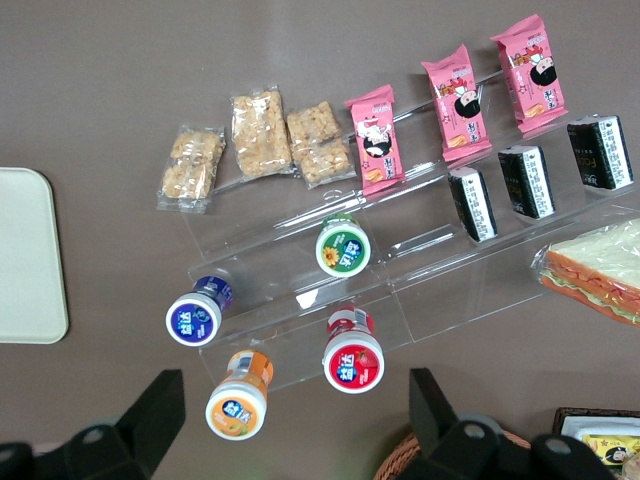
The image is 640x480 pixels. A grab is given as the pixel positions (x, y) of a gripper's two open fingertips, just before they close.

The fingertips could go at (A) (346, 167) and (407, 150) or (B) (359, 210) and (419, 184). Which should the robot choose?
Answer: A

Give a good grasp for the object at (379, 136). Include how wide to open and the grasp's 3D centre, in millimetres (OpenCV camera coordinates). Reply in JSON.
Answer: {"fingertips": [[348, 151], [400, 139]], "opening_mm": 68, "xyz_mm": [64, -122, 493]}

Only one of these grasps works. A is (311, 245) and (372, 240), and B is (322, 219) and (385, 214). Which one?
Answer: A

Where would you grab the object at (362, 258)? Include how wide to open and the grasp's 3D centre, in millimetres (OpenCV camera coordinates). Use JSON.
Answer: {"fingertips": [[307, 250], [377, 239]], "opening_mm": 75, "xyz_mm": [19, 5, 415]}

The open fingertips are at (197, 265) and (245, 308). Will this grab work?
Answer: No

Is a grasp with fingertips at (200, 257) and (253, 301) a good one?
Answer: No

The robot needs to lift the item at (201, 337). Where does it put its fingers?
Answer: [[173, 290], [227, 332]]

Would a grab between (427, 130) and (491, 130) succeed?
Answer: Yes

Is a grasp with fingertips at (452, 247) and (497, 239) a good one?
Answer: No

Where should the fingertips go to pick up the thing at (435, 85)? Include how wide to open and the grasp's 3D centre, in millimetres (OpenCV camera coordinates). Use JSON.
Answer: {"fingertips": [[430, 177], [491, 165]], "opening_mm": 68, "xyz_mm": [150, -76, 422]}

